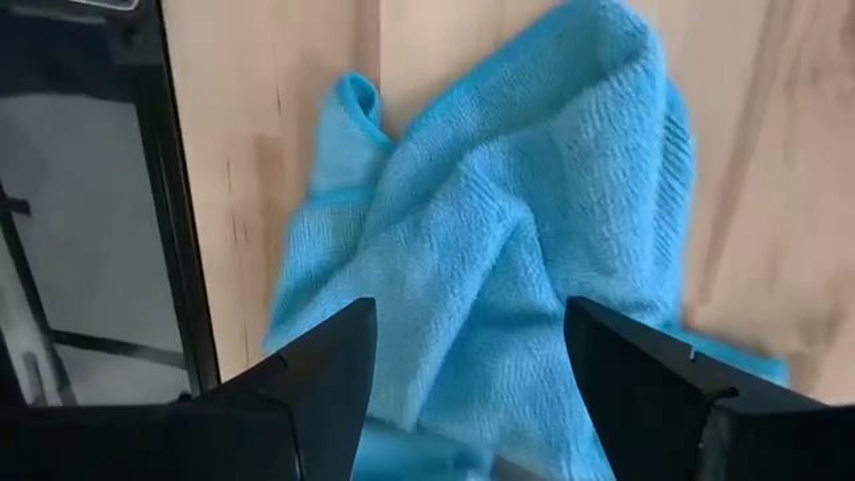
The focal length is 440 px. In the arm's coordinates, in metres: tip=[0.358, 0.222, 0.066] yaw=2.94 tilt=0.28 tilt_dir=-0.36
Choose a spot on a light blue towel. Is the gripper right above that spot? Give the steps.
Light blue towel: at (482, 219)
Where the gripper would land: (503, 257)
Offset right in the image ~ -0.008 m
Offset up in the image ~ 0.014 m
Image right, in the arm's axes = (cos(yaw), sin(yaw)) = (cos(2.94), sin(2.94)) = (-0.980, 0.200)
Image up, in the arm's axes = (-sin(yaw), cos(yaw)) = (-0.200, -0.980)
Move = offset right * image right + offset up * image up = -0.008 * (-0.980, 0.200) + 0.014 * (-0.200, -0.980) = (0.005, -0.015) m
New position = tip + move = (0.358, 0.222) + (0.005, -0.015) = (0.363, 0.207) m
Distance to move = sqrt(0.005**2 + (-0.015)**2) = 0.016 m
Lined up (within 0.02 m)? 0.016 < 0.02, so yes
